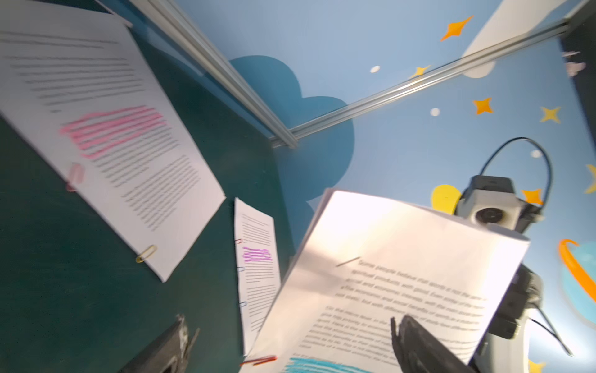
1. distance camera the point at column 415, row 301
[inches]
5.1 in
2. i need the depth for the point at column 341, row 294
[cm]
13.1 cm
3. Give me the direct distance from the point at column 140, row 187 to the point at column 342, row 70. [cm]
54.3 cm
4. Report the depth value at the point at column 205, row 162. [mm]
404 mm
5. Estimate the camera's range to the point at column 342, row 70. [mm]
563 mm
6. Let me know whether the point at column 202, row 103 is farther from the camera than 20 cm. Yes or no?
Yes
